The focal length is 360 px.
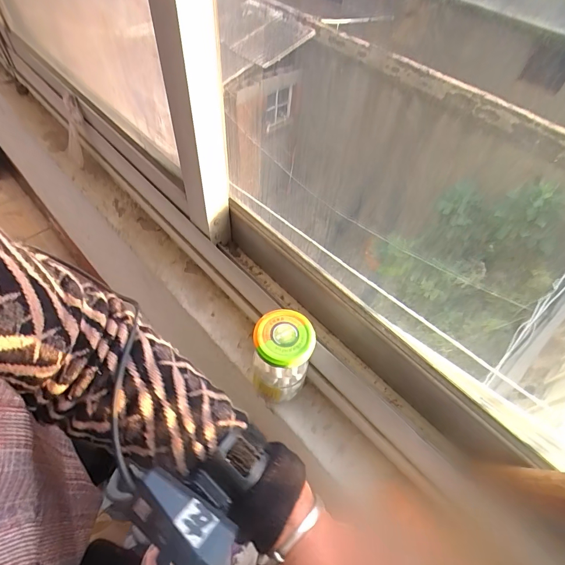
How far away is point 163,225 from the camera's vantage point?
1.854 ft

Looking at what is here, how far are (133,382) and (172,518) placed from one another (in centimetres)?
9.1

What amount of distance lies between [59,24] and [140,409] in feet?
2.13

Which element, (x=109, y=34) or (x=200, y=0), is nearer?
(x=200, y=0)

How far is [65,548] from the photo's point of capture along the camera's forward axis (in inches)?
11.54

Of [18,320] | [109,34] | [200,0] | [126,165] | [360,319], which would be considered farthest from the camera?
[126,165]

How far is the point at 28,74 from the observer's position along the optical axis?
2.410 ft

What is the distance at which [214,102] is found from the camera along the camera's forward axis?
0.39 m

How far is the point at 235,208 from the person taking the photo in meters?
0.45

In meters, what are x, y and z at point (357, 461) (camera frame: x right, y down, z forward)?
(0.082, 0.197, 0.394)

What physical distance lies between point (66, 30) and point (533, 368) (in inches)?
95.49

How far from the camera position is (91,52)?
560mm

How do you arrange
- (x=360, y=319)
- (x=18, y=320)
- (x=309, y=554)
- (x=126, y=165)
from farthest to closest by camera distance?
1. (x=126, y=165)
2. (x=360, y=319)
3. (x=309, y=554)
4. (x=18, y=320)

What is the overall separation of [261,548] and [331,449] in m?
0.17

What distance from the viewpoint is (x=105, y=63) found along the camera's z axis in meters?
0.55

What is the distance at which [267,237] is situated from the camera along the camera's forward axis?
428 millimetres

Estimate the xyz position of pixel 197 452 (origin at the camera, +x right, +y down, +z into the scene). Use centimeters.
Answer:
(-6.0, 12.0, 25.2)

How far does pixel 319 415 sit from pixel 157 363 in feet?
0.75

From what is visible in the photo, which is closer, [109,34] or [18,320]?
[18,320]

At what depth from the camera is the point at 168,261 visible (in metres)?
0.54

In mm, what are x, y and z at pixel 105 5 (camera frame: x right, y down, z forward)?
(-225, -352, 454)

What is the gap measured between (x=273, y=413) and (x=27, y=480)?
0.828 ft

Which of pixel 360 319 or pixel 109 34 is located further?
pixel 109 34
